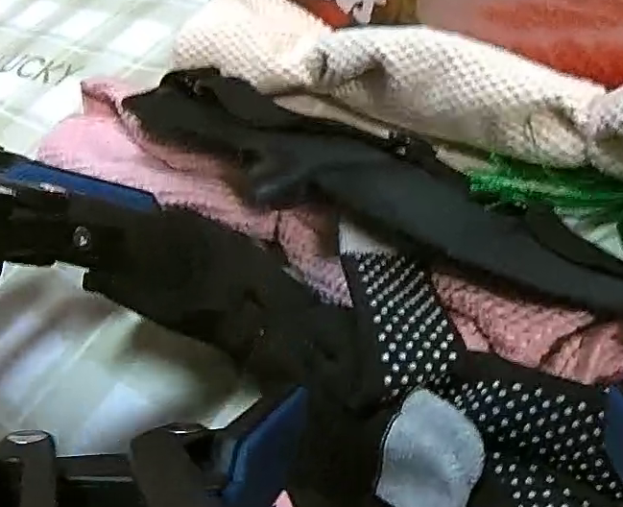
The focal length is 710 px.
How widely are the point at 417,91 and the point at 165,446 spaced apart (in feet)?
0.651

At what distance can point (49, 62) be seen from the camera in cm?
42.5

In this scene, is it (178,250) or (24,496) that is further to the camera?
(178,250)

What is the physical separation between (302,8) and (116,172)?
134mm

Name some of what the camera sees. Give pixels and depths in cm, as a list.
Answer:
- dotted black sock [432,351]: 17.6 cm

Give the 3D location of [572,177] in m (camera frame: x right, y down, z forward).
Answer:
(0.093, -0.027, 0.244)

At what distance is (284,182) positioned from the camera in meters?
0.238

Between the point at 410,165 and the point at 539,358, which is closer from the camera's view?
the point at 539,358

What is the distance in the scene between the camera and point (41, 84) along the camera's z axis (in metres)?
0.408

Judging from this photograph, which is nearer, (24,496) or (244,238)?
(24,496)

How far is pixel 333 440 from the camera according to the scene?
0.560 feet

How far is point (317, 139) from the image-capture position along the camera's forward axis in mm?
263

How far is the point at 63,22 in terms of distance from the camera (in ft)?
1.512

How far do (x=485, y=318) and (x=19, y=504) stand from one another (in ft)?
0.487

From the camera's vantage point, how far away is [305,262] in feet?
0.739

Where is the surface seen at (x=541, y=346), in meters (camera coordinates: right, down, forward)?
(0.062, 0.026, 0.189)

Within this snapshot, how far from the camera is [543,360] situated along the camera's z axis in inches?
7.43

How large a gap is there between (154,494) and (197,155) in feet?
0.668
